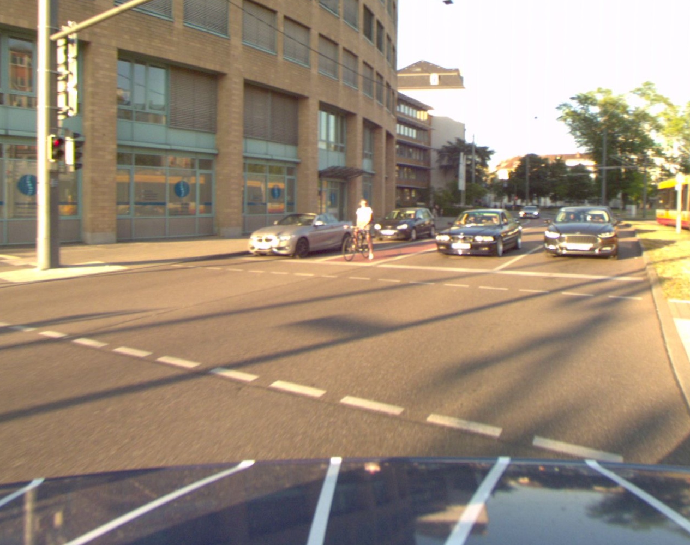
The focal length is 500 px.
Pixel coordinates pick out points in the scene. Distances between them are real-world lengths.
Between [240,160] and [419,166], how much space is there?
5528 centimetres

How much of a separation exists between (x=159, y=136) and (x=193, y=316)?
13240 millimetres

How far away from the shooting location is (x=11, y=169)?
1522 cm

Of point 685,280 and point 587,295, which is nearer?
point 587,295

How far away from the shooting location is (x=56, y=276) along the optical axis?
11.7 meters

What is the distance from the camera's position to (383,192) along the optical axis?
34.9m

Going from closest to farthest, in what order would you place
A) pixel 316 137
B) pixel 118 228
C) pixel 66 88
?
pixel 66 88 < pixel 118 228 < pixel 316 137

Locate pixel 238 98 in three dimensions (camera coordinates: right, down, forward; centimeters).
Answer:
(-454, -734, 2013)

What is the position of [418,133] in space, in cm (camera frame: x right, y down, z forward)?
(1095, -2095, 7308)

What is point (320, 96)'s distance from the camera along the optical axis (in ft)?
81.6

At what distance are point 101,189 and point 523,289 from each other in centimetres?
1383

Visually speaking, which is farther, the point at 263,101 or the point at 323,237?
the point at 263,101

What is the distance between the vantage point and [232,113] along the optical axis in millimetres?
20011

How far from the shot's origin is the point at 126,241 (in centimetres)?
1814

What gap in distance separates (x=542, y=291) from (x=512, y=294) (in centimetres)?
73

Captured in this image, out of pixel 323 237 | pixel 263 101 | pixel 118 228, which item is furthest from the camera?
pixel 263 101

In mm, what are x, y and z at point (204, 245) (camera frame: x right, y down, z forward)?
(-5136, -1008, 17989)

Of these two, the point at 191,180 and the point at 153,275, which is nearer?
the point at 153,275

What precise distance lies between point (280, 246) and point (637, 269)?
30.7ft

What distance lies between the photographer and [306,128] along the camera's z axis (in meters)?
24.5

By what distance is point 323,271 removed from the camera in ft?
41.5

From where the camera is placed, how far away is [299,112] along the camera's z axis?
966 inches

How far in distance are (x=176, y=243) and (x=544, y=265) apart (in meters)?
12.8
